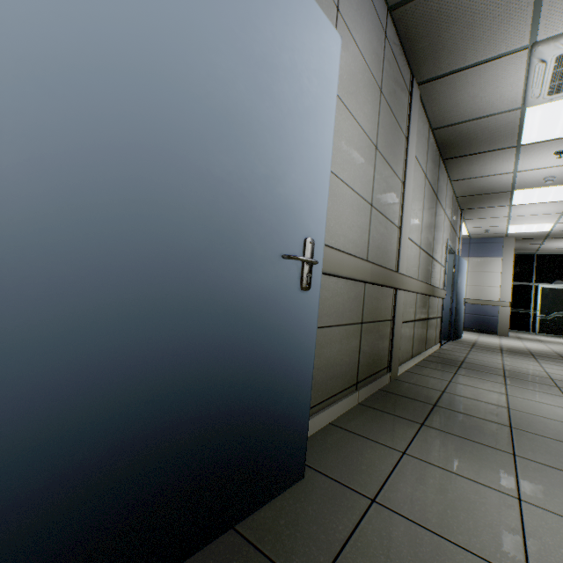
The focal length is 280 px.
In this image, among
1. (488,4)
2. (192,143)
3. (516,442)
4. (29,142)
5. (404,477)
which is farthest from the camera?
(488,4)

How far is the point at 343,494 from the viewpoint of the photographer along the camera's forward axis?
1.21 metres

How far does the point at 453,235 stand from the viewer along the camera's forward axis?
6484 mm

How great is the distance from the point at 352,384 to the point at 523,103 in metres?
3.83

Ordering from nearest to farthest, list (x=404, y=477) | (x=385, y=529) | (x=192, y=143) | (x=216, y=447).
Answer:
(x=192, y=143) < (x=216, y=447) < (x=385, y=529) < (x=404, y=477)

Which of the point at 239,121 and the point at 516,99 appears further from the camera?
the point at 516,99

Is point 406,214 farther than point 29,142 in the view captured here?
Yes

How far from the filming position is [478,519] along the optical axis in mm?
1142

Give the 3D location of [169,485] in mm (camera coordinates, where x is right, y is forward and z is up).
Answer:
(-312, 784, -567)

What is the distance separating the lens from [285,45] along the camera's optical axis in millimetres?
1041

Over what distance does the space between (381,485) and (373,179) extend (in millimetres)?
2086

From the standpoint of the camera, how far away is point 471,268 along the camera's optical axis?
991cm

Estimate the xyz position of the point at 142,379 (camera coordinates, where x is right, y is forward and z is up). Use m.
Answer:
(-0.35, 0.72, -0.25)

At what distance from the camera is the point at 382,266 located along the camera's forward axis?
2.50m

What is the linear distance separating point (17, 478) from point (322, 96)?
153cm

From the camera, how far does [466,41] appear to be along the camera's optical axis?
8.53ft

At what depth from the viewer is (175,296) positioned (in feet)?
2.53

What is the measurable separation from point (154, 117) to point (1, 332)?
577mm

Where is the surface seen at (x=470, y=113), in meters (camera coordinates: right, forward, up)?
(2.38, 3.55, 2.12)

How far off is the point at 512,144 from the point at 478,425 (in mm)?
4192

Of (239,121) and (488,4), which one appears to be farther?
(488,4)

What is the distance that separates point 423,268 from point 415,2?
2934mm

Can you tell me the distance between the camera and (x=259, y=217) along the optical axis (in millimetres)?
985
